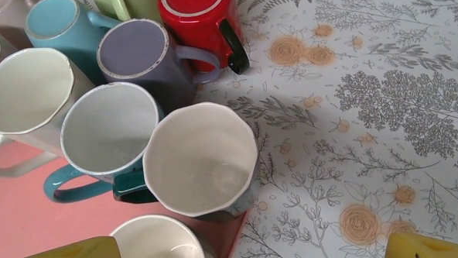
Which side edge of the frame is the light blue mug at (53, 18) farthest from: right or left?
Right
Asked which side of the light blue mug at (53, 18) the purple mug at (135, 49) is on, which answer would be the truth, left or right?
Right
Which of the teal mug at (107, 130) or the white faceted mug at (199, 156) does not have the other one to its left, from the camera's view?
The teal mug
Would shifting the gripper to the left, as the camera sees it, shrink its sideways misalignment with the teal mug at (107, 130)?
Yes
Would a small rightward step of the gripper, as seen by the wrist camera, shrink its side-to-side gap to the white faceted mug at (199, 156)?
No
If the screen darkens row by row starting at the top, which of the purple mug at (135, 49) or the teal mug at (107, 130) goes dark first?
The purple mug
